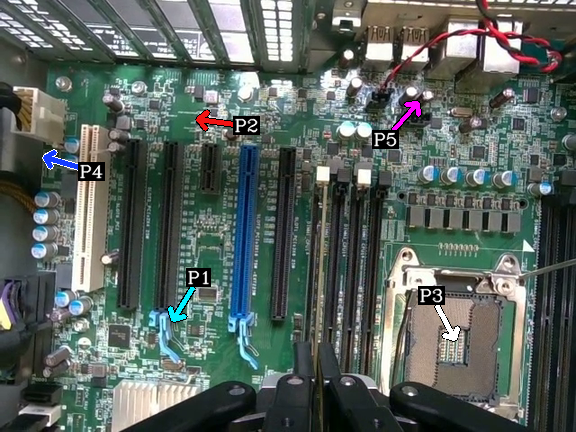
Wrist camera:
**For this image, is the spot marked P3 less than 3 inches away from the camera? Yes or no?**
no

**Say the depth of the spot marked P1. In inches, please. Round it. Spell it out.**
eight inches

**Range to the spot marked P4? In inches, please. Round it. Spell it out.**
eight inches

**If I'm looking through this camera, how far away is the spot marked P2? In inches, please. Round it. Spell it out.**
eight inches

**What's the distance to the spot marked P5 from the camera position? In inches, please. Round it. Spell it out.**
seven inches

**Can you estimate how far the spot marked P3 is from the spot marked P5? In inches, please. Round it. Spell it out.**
five inches

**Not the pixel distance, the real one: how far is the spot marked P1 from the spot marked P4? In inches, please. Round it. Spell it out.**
five inches

